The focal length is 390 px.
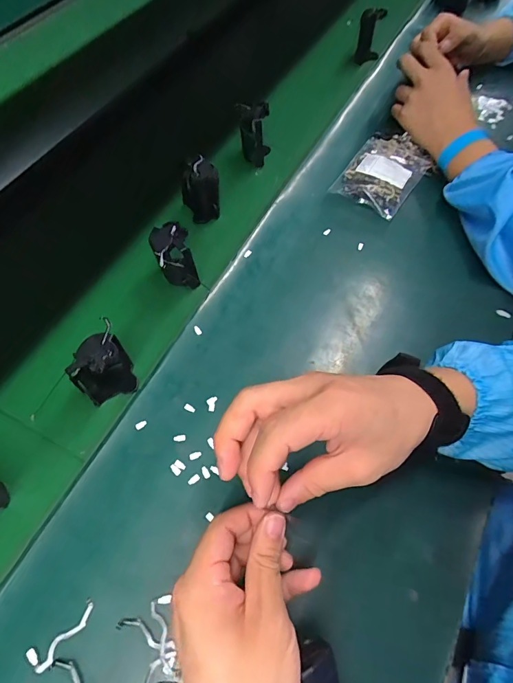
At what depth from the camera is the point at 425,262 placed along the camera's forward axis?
1.594 ft

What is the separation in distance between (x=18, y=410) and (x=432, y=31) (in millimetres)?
708

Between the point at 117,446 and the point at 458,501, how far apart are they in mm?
316

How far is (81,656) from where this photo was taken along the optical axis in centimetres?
29.4

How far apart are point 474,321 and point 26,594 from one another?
0.51m

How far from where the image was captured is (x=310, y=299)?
45.3 cm

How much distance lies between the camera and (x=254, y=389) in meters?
0.25

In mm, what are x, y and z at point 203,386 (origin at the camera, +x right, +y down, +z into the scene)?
(-54, 46, 399)

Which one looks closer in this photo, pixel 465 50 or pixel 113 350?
pixel 113 350

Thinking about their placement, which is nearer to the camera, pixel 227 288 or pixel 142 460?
pixel 142 460

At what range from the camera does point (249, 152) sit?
0.57 m

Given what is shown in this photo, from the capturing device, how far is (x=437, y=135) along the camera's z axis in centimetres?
61.7

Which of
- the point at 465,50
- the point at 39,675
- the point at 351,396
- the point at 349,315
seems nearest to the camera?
the point at 351,396

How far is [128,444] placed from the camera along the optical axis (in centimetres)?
36.5

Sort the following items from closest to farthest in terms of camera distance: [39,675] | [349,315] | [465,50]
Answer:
1. [39,675]
2. [349,315]
3. [465,50]

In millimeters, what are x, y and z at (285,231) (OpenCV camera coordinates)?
(37, -138, 487)

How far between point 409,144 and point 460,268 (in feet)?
0.71

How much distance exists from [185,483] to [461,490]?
0.25 metres

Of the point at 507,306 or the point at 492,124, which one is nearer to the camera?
the point at 507,306

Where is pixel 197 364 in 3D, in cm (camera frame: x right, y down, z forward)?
(-6.3, 2.4, 41.0)

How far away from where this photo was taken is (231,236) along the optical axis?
20.31 inches

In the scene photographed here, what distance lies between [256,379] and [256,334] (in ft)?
0.17

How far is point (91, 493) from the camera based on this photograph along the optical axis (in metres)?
0.34
